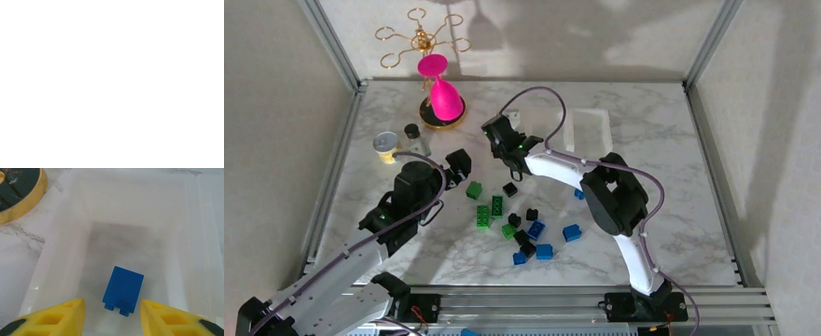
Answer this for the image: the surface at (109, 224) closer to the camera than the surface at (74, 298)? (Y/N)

N

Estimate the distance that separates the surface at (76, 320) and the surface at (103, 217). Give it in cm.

14.6

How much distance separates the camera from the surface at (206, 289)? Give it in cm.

8.8

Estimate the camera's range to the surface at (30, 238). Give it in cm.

20.2

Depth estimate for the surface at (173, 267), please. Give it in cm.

17.2

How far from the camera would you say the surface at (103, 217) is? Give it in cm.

19.2

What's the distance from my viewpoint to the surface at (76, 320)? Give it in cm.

7.5

